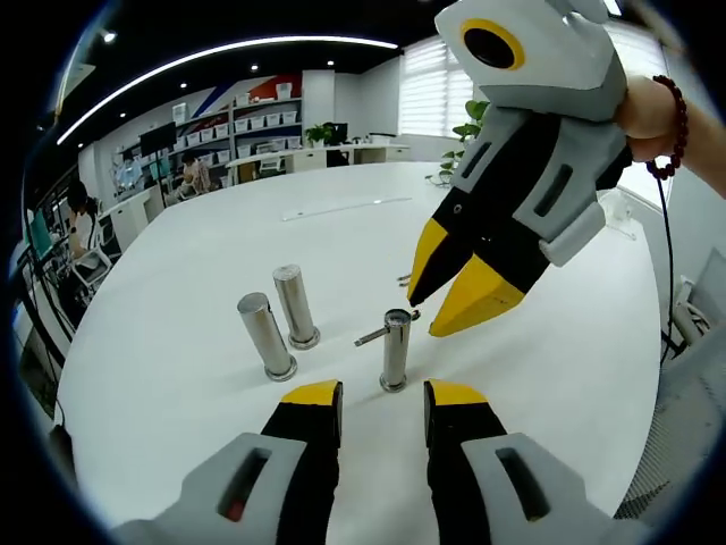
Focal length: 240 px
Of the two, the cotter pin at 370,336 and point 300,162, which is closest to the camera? The cotter pin at 370,336
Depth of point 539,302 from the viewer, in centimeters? 21.8 cm
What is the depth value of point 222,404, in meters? 0.124 m
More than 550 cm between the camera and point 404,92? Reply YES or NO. NO
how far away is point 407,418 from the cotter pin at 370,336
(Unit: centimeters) 6.4 cm
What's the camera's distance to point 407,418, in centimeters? 12.9 cm
